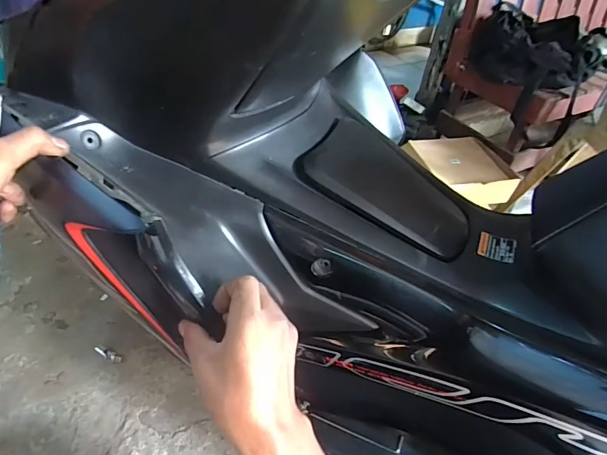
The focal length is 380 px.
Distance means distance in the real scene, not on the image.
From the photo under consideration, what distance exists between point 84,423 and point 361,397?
1.978ft

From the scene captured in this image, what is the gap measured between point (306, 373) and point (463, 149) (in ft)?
3.010

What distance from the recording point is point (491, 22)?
47.97 inches

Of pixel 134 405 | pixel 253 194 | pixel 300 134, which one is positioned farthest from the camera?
pixel 134 405

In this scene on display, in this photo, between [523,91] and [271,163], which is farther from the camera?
[523,91]

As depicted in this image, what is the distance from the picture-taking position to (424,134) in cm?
146.5

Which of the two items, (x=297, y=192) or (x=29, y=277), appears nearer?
(x=297, y=192)

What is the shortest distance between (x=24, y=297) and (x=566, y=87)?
164.2cm

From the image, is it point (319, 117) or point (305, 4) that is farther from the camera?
point (319, 117)

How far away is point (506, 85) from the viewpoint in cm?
121.0

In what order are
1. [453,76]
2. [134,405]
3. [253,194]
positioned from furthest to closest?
[453,76], [134,405], [253,194]

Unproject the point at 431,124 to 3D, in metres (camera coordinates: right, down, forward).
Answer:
(0.477, -0.387, 1.499)

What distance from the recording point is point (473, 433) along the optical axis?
53.4cm

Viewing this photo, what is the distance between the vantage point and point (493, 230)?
0.473m

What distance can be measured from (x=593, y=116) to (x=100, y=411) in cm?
141.3

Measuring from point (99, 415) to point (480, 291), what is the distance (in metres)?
0.813

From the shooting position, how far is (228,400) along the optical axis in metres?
0.262

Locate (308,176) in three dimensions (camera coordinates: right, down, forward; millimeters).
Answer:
(5, -55, 421)

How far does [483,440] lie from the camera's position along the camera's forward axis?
0.524 meters

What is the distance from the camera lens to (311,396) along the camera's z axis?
634 mm

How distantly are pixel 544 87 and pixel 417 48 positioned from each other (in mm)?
1158

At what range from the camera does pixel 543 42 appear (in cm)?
117.1

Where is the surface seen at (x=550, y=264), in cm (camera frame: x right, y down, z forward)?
(24.0, 3.7, 39.1)
